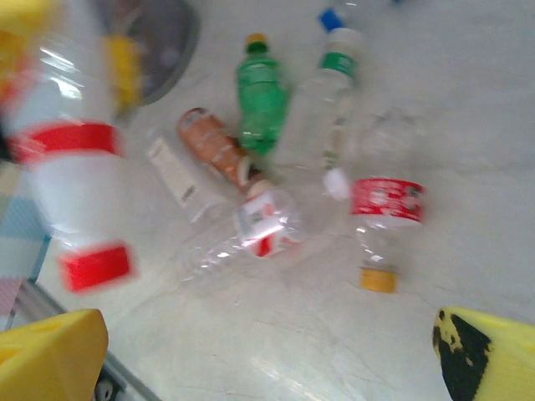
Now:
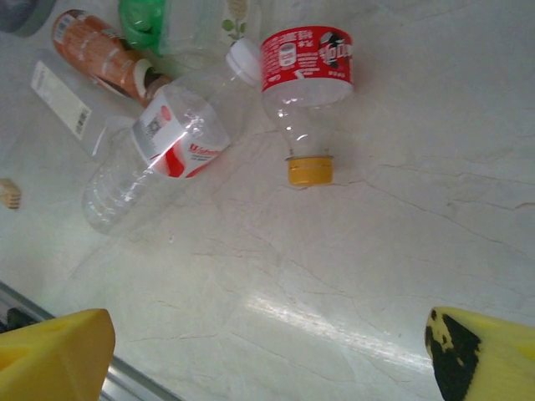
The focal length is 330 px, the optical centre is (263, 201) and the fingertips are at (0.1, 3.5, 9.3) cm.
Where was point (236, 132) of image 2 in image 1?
[314, 231]
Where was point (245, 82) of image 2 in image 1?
[333, 198]
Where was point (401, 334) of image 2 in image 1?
out of view
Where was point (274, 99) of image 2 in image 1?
[359, 222]
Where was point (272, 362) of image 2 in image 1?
out of view
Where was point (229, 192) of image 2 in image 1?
[298, 275]
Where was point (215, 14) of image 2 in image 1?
[319, 144]
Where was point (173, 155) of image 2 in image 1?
[266, 242]
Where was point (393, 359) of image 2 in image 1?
out of view
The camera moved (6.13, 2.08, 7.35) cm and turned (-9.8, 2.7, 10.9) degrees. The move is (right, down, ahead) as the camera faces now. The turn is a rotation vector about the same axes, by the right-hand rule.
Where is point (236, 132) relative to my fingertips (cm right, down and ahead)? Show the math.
In image 1: (314, 231)
Lens distortion: small
Without the rotation = (314, 231) rotated by (9.8, -2.7, -10.9) degrees = (298, 166)
Shift in x = 298 - 236 = 62 px
Pixels from centre = 298 - 263 = 35 px
Depth = (focal length * move right - pixels from centre * move ahead) / shift = (330 * 6.13 - 35 * 7.35) / 62 = (2022.9 - 257.25) / 62 = 1765.65 / 62 = 28.5 cm
Right of the camera = (x - centre x) * depth / focal length = (236 - 263) * 28.5 / 330 = -2.3 cm
Down from the camera = (y - centre y) * depth / focal length = (132 - 201) * 28.5 / 330 = -6.0 cm
Offset = (right, down, depth) - fingertips = (-2.3, -6.0, 28.5) - (0.1, 3.5, 9.3) = (-2.4, -9.5, 19.2) cm
Would closing now pinch that exact spot? no
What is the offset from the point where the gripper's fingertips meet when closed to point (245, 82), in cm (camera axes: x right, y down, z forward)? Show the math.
In image 1: (333, 198)
Lens distortion: small
Without the rotation = (333, 198) rotated by (9.8, -2.7, -10.9) degrees = (311, 130)
Shift in x = 311 - 245 = 66 px
Pixels from centre = 311 - 263 = 48 px
Depth = (focal length * move right - pixels from centre * move ahead) / shift = (330 * 6.13 - 48 * 7.35) / 66 = (2022.9 - 352.8) / 66 = 1670.1 / 66 = 25.3 cm
Right of the camera = (x - centre x) * depth / focal length = (245 - 263) * 25.3 / 330 = -1.4 cm
Down from the camera = (y - centre y) * depth / focal length = (82 - 201) * 25.3 / 330 = -9.1 cm
Offset = (right, down, depth) - fingertips = (-1.4, -9.1, 25.3) - (0.1, 3.5, 9.3) = (-1.5, -12.6, 16.0) cm
Would closing now pinch that exact spot? no
